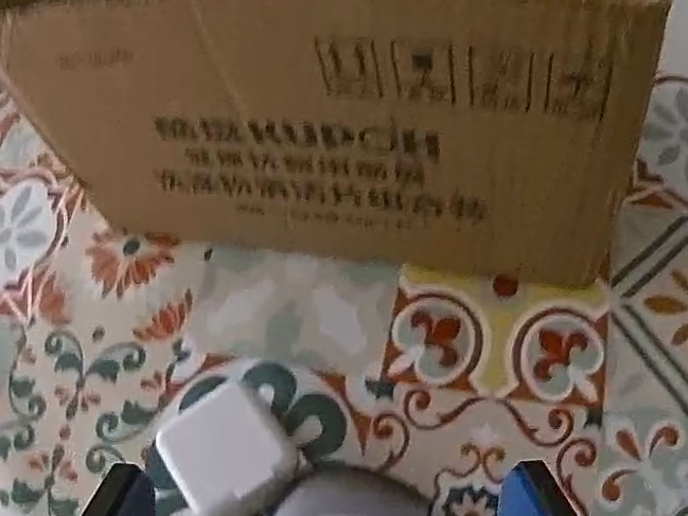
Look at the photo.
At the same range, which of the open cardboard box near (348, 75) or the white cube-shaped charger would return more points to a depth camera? The open cardboard box
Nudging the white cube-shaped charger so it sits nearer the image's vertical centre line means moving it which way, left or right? Right
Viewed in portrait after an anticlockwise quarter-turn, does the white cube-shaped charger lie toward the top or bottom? Bottom
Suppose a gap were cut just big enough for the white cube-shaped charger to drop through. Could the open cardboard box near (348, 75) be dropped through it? No
